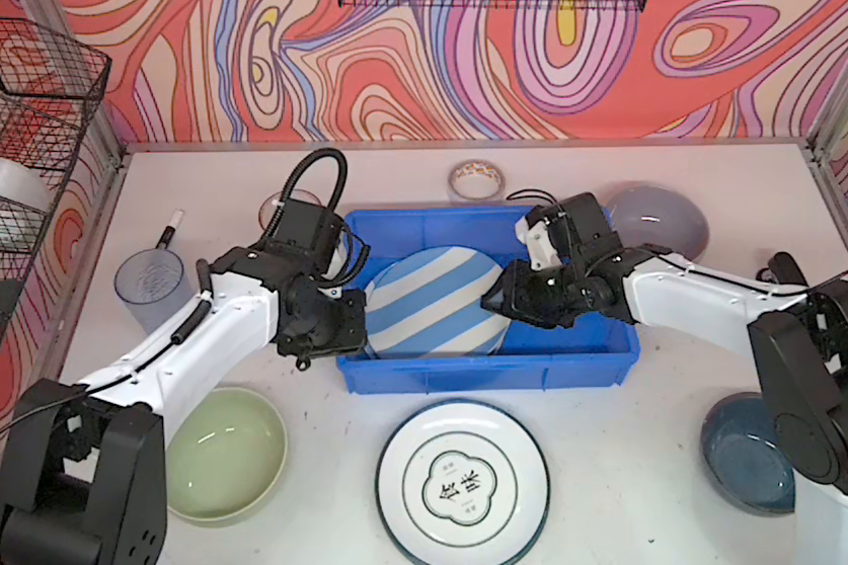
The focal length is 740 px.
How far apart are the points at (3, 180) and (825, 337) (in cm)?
77.5
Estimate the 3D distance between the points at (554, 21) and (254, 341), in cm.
72.3
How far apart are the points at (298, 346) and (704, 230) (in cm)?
60.6
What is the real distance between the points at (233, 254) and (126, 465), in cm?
24.5
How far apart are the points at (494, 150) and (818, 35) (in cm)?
53.0
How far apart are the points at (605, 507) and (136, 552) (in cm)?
56.7
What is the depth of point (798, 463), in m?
0.561
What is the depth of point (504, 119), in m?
1.265
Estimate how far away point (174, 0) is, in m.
1.071
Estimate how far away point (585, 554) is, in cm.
82.5
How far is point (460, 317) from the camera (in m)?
0.983
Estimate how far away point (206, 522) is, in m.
0.799
